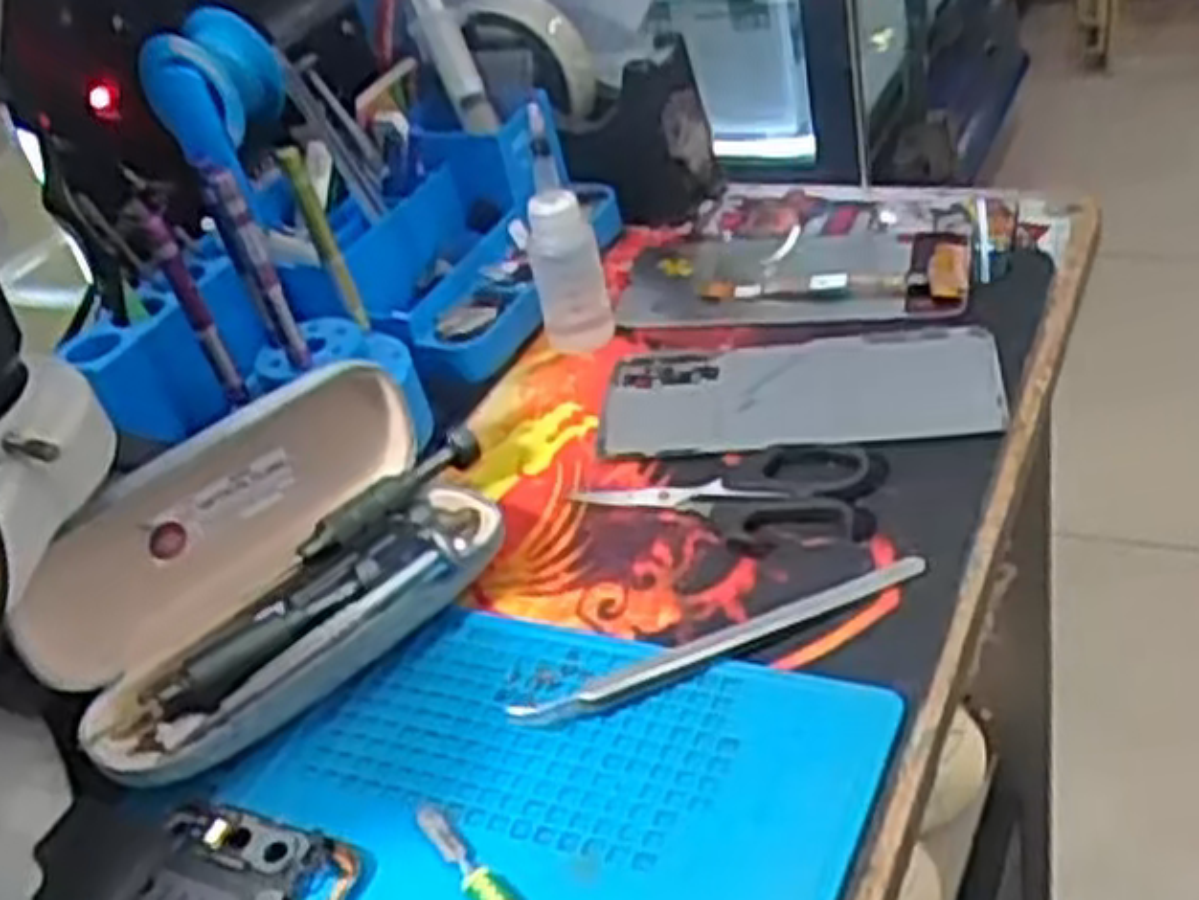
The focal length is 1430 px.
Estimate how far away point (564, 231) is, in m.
0.615
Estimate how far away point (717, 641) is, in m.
0.472
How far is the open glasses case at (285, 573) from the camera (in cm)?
50.0
